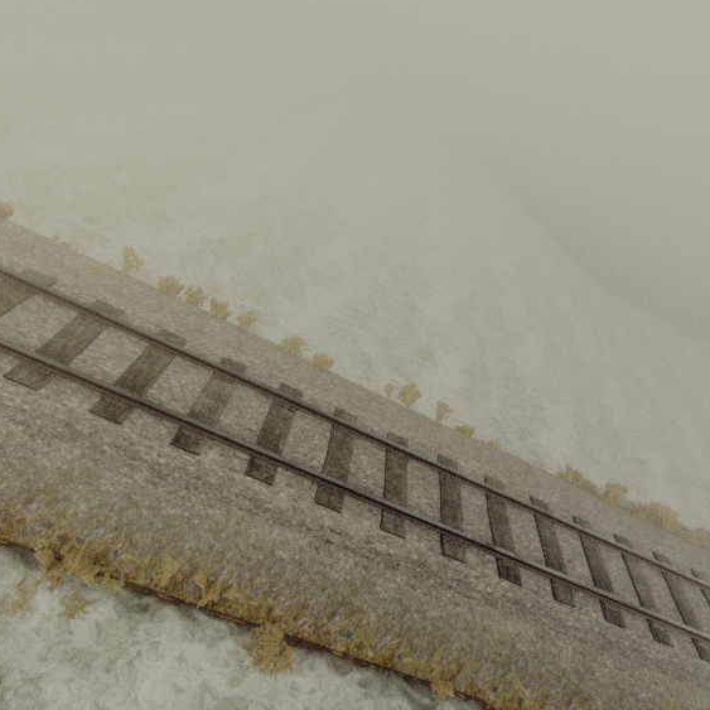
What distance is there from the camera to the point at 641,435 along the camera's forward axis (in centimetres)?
1846

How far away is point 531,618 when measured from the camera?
8.23 m

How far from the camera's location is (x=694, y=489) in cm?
1717

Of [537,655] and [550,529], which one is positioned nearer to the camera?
[537,655]

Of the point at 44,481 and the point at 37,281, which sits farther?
the point at 37,281

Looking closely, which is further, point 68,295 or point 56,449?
point 68,295

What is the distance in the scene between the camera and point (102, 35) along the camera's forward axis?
75.2 ft

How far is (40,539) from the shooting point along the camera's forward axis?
5.83 metres

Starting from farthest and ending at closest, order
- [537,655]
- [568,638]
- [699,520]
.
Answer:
1. [699,520]
2. [568,638]
3. [537,655]

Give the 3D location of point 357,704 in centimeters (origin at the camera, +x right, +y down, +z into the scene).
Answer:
(3, 572, 659)

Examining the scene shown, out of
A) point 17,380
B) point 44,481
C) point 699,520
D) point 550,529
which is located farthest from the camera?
point 699,520

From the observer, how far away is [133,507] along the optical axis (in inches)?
247

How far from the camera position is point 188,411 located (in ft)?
25.3

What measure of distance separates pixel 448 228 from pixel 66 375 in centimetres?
2478

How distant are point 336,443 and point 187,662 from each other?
14.5ft

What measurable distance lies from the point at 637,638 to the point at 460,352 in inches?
386

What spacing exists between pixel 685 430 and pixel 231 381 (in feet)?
78.5

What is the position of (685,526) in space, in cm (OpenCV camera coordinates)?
(1148, 597, 1422)

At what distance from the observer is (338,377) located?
10718mm

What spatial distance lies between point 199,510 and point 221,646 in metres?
2.07
